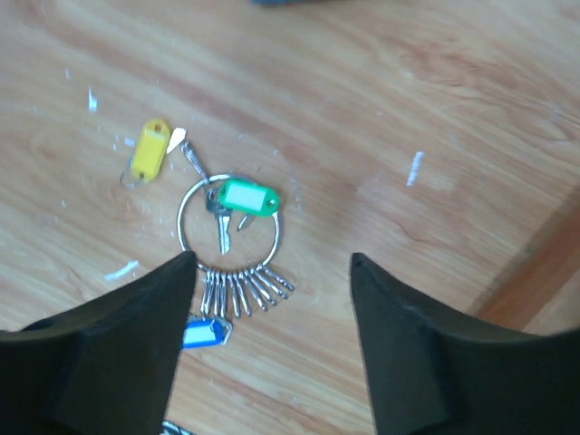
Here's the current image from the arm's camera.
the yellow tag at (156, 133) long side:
0.050 metres
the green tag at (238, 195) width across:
0.022 metres
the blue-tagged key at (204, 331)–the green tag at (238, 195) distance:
0.119 metres
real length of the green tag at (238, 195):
0.046 metres
